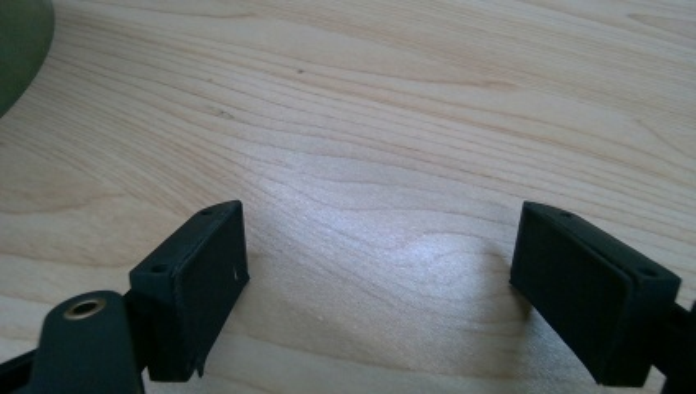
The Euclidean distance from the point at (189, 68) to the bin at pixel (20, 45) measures 2.4 in.
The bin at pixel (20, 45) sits 5.2 in from the camera.
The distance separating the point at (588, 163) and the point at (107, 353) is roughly 5.5 in.
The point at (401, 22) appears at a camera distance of 6.0 in.
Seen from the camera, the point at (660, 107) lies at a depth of 5.1 in.
